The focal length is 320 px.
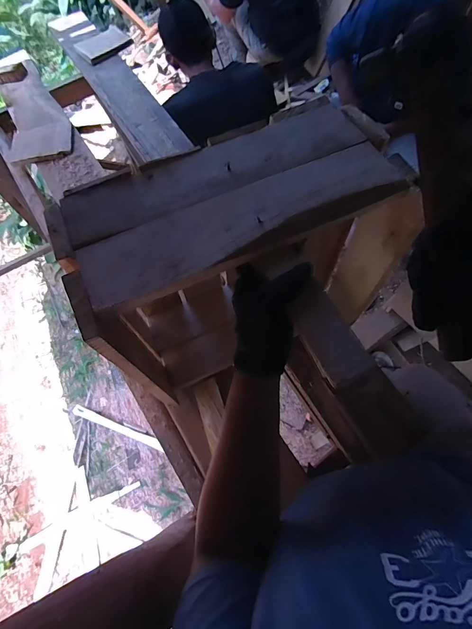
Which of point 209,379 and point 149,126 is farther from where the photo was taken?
point 149,126

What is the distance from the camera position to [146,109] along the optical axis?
1096mm

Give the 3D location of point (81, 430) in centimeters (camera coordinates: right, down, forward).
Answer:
(-88.6, 66.4, 184.5)

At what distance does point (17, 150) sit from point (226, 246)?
1056 millimetres

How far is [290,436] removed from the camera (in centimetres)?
127.8

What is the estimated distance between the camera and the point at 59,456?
6.320 ft

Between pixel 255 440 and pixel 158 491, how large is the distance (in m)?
1.44

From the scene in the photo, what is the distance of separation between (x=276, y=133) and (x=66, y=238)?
31.3 cm

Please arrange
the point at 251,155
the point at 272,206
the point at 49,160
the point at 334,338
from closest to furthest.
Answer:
the point at 334,338 → the point at 272,206 → the point at 251,155 → the point at 49,160

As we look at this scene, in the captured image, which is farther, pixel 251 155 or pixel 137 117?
pixel 137 117

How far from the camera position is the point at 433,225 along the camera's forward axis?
0.29 metres

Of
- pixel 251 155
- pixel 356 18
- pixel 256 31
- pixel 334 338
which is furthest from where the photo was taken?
pixel 256 31

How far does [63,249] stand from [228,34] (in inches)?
94.89

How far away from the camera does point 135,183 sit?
42.4cm

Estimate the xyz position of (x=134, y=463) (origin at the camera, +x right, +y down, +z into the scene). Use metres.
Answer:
(-0.523, 0.773, 1.666)

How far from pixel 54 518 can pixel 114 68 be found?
2.18 metres

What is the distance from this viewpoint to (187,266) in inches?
14.37

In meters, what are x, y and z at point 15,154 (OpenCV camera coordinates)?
(-0.704, -0.511, 1.030)

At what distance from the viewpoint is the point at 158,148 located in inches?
39.64

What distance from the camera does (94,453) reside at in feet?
5.96

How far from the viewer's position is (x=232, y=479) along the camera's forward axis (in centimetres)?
38.8

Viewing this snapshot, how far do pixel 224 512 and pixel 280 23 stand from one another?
2.32 metres

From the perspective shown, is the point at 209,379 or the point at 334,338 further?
the point at 209,379
